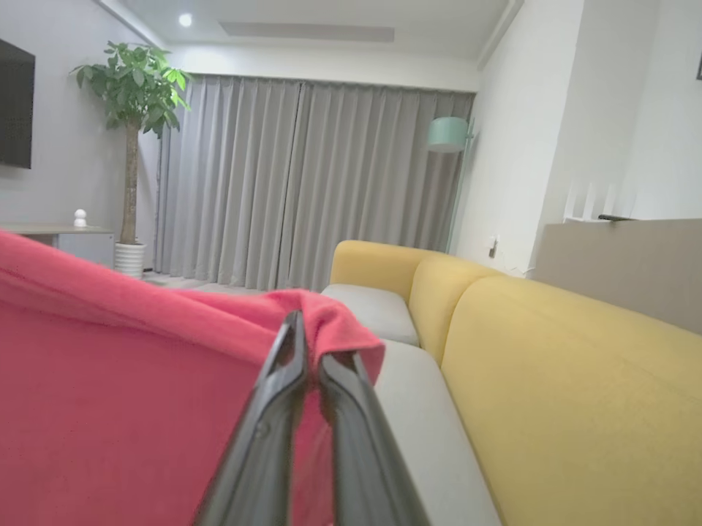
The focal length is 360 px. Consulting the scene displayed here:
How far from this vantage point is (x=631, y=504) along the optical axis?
14.97 inches

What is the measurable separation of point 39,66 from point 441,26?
9.285 ft

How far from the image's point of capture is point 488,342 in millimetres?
941

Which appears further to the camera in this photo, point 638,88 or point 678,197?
point 638,88

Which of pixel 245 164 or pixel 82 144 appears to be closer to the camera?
pixel 82 144

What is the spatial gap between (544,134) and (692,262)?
1043mm

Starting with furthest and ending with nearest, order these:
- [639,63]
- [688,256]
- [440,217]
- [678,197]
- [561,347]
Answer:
[440,217] → [639,63] → [678,197] → [688,256] → [561,347]

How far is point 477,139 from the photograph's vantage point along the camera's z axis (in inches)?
117.50

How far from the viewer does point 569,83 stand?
1499mm

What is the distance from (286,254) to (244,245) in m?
0.444

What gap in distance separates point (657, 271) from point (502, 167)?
1443mm

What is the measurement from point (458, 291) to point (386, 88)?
2.587 m

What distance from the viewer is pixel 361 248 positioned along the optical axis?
2678mm

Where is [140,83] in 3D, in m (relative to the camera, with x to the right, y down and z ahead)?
(-1.553, -1.335, 2.580)

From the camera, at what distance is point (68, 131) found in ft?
8.033

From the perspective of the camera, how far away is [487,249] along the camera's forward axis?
85.60 inches

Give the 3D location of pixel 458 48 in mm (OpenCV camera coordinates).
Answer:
(867, -1756, 3172)

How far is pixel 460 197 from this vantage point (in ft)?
10.706

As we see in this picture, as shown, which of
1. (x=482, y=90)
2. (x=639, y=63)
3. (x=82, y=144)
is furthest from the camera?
(x=482, y=90)

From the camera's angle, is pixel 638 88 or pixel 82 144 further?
pixel 82 144

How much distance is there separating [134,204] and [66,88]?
93.3 centimetres

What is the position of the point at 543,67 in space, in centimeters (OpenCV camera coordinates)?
(87.8, -89.5, 179.9)

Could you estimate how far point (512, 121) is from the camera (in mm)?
2144
